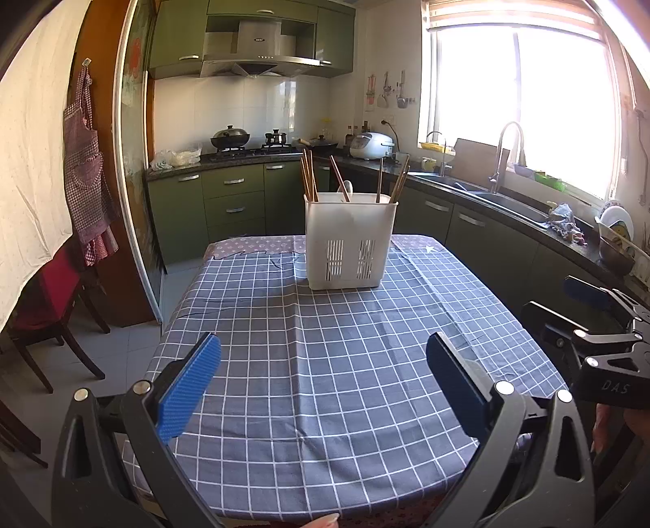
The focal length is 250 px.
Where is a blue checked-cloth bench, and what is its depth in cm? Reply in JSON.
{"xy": [325, 366], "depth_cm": 29.7}
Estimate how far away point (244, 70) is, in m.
1.508
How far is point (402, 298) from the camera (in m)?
0.424
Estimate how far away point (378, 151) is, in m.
1.671
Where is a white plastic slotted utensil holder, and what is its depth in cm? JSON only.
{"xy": [348, 239], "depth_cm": 39.4}
